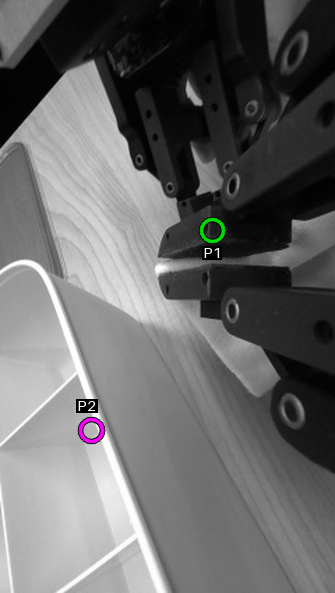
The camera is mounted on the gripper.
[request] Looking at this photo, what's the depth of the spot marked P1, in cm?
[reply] About 7.9 cm.
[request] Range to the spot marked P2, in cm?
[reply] About 26.1 cm.
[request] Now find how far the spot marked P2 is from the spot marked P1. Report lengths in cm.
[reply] About 23.8 cm.
